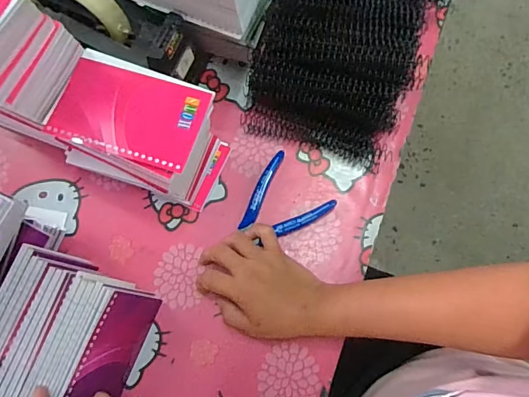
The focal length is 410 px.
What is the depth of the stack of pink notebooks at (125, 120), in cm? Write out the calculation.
Endpoints: (60, 98), (225, 158)
True span ≈ 17.9 cm
Apparent span = √((225 - 60)² + (158 - 98)²) = 176 px
Depth = focal length · true span / apparent span = 410 · 17.9 / 176 = 41.7 cm
